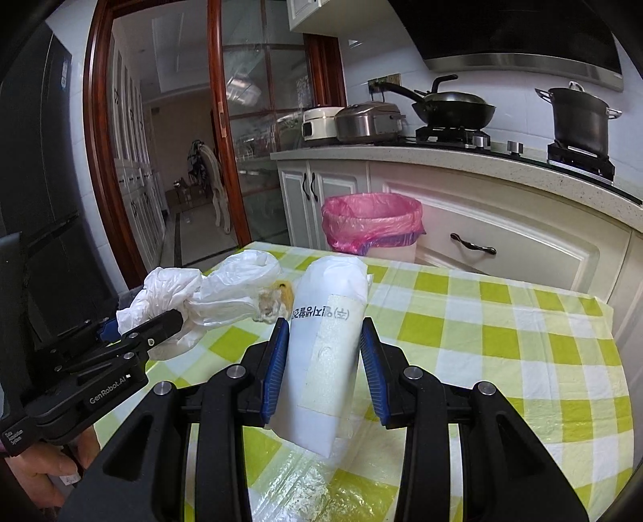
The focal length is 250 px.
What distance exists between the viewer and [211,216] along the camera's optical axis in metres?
3.468

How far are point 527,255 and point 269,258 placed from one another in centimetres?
51.6

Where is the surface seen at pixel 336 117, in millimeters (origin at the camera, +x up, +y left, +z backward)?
(713, -64, -1043)

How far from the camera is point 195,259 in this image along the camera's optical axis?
2.134 meters

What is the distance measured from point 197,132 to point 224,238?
3.681 metres

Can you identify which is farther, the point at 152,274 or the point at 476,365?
the point at 476,365

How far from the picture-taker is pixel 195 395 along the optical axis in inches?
2.63

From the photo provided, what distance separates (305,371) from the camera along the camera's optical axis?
9.7cm

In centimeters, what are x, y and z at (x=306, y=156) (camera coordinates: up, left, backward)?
(46.3, 7.4, -98.1)

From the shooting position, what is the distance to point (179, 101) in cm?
383.6

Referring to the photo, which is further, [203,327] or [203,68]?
[203,68]

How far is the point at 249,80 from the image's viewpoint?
3.873 ft

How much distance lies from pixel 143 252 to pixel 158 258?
2.051 ft

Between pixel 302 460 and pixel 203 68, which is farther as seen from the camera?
pixel 203 68

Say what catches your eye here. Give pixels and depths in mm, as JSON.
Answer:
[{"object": "table", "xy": [502, 341], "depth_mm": 250}, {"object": "pink liner", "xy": [371, 221], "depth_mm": 480}, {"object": "white paper packet", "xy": [325, 321], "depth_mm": 108}, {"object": "yellowish scrap", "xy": [277, 299], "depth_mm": 335}]

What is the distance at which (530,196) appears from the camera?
1.129ft

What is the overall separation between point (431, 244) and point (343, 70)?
4.747ft

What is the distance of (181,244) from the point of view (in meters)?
2.582
